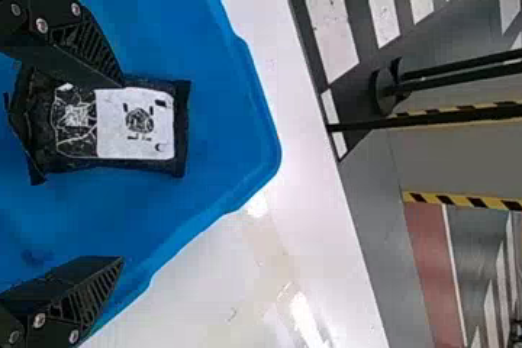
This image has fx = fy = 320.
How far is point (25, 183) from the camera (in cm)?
22.8
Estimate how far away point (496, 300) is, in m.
5.227
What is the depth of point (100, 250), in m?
0.237
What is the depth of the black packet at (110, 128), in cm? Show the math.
Real span ≈ 12.7 cm
Opposite edges: (10, 124), (187, 132)
Span in the image = √((187 - 10)² + (132 - 124)²) = 177 px
Distance from the camera = focal length × real span / span in the image = 320 × 12.7 / 177 = 23.0 cm
